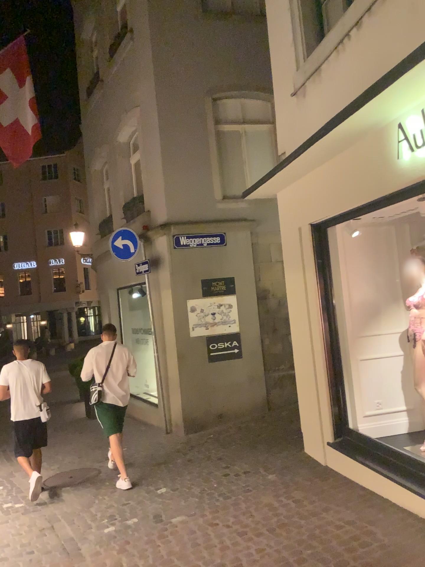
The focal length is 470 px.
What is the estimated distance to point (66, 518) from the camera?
4.38 meters

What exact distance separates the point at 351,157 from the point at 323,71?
1.06 m

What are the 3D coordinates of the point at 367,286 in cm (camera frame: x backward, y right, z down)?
(-484, 160, 9)

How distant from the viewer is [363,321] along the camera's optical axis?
4855mm

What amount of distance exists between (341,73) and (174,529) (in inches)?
161

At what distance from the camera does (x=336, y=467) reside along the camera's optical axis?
4570mm

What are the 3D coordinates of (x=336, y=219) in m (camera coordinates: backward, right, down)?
(-4.23, 1.12, -0.52)

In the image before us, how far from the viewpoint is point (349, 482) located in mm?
4289

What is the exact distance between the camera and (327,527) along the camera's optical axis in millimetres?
3545

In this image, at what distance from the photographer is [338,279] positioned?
489 cm

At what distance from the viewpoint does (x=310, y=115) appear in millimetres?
4664

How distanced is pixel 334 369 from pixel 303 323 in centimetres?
57

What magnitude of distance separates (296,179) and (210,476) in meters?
3.21

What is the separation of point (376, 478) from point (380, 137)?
109 inches

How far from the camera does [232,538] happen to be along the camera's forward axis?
361 centimetres

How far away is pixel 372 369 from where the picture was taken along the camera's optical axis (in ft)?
15.8

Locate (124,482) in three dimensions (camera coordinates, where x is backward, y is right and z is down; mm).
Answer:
(-4992, -928, 2177)
